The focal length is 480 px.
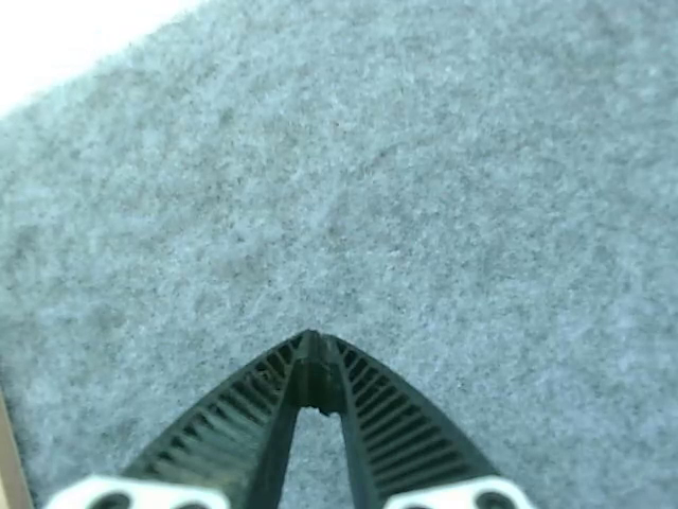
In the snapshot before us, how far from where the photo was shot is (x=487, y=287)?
13.8cm

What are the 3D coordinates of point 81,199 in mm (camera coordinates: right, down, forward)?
(-91, -19, 162)

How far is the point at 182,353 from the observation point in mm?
146

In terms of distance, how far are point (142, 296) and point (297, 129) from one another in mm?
73

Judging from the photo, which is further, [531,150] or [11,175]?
[11,175]

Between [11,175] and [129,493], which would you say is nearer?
[129,493]

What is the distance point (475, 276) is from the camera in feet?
0.458

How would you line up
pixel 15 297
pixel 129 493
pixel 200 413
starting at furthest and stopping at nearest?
pixel 15 297 → pixel 200 413 → pixel 129 493

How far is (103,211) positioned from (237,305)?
0.058 metres

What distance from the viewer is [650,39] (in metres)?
0.146

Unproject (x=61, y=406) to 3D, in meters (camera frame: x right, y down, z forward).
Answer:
(-0.089, 0.047, 0.148)

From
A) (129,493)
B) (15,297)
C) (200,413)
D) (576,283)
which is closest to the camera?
(129,493)

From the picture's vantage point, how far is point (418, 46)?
0.513 feet

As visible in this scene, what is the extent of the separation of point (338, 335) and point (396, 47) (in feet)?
0.312

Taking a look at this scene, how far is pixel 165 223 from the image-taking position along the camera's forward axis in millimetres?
156

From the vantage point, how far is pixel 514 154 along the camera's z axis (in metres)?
0.145

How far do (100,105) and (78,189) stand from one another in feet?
0.102

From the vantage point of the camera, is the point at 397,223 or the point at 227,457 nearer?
the point at 227,457

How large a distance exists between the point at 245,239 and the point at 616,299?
0.361 feet

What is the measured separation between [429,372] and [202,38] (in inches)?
5.40

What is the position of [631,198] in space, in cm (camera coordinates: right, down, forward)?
(8.1, -1.6, 13.8)

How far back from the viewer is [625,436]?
12.5 cm

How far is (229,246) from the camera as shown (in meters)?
0.152
